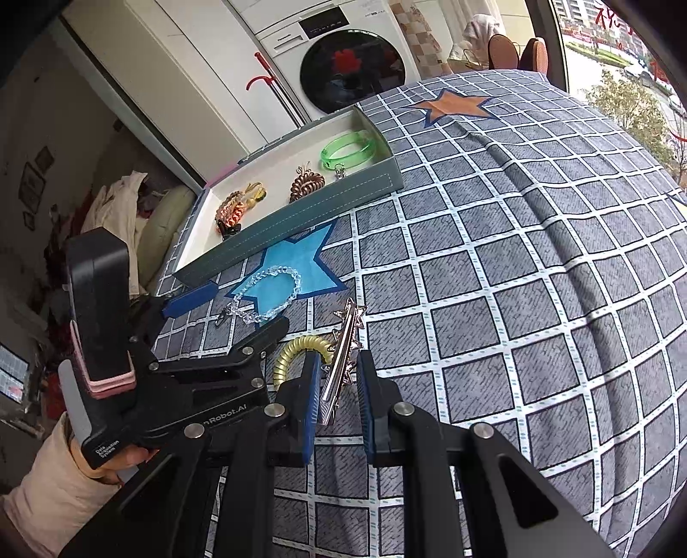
Seen from the camera, pixel column 352, row 515 lies at a depth of 11cm.
In this image, the depth of pixel column 492, row 270 is roughly 15cm.
From where the picture was taken, pixel column 509, row 466 is about 5cm away.
The camera is separated from pixel column 196, row 240 by 35cm.
The camera depth at pixel column 361, row 270 is 20cm.
Going straight from pixel column 361, row 270 to pixel column 509, row 466 covers 17cm.
A string stretched from pixel column 352, row 515 to pixel column 492, row 270 would measure 18cm.
Relative to the camera, pixel column 395, row 341 sits at a depth of 16cm.
